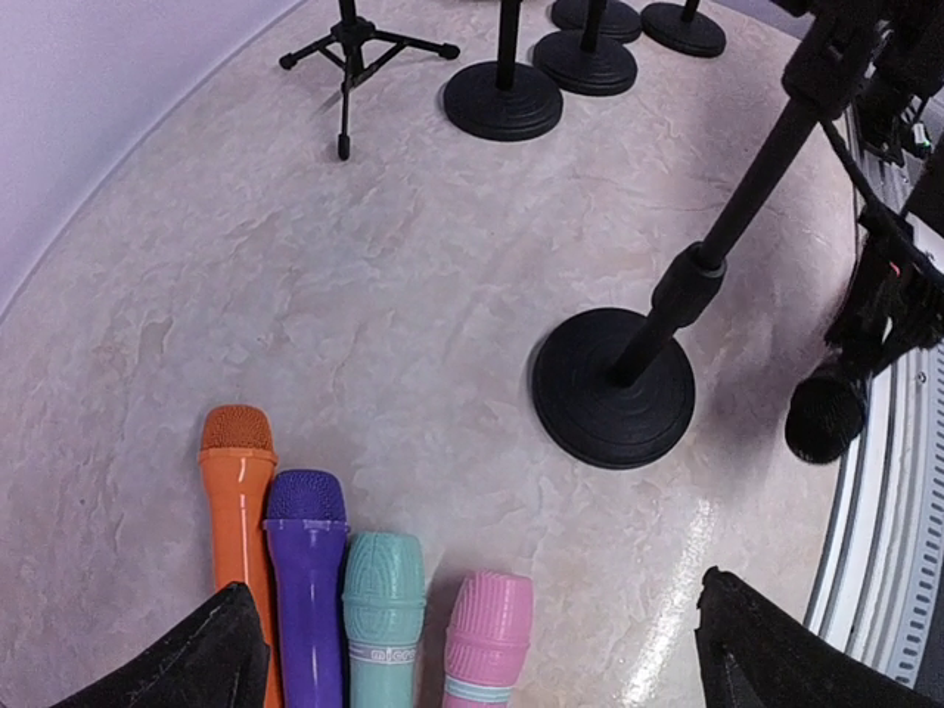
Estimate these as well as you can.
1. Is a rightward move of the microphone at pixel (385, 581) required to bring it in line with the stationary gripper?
Yes
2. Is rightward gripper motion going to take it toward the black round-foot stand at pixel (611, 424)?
Yes
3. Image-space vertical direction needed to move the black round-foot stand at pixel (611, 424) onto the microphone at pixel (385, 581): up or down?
Down
